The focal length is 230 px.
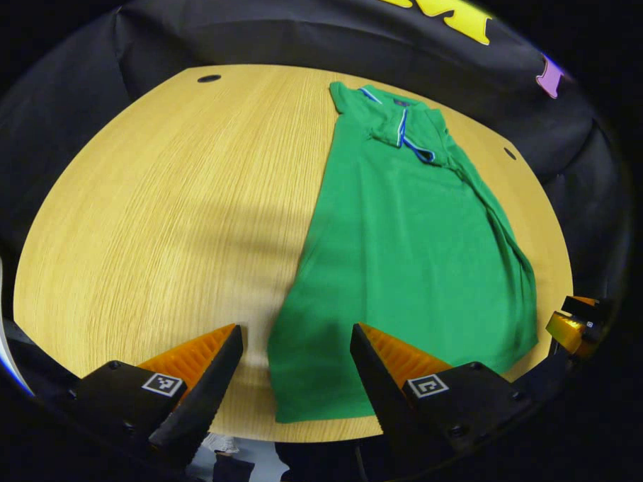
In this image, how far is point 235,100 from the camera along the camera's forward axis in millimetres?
288

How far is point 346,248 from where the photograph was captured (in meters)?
0.192

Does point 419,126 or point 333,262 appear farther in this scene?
point 419,126

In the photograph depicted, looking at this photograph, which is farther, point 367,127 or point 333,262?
point 367,127

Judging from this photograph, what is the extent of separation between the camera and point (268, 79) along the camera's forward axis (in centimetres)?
35.0

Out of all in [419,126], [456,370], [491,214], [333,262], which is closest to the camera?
[456,370]

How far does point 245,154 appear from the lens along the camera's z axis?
8.96 inches

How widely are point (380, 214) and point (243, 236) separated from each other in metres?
0.130

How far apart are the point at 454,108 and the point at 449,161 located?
0.375 meters

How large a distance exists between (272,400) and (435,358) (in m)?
0.122

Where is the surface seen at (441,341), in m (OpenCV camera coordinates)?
(0.110, 0.101, 0.165)

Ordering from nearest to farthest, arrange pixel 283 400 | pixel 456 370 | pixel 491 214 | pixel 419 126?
pixel 456 370 < pixel 283 400 < pixel 491 214 < pixel 419 126

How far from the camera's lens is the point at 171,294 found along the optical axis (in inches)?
5.80

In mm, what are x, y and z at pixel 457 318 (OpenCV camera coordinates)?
(133, 84, 178)

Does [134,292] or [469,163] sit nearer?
[134,292]

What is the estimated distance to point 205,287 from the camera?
15.7 centimetres

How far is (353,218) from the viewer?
8.15 inches

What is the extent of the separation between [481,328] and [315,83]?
0.540 m

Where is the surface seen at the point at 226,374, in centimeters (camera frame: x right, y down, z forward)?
(-5.1, 8.4, 9.7)

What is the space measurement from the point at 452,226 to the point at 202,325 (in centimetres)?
26.9

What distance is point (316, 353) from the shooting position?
147 millimetres

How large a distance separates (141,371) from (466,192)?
37.0cm

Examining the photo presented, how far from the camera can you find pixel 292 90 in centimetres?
33.3
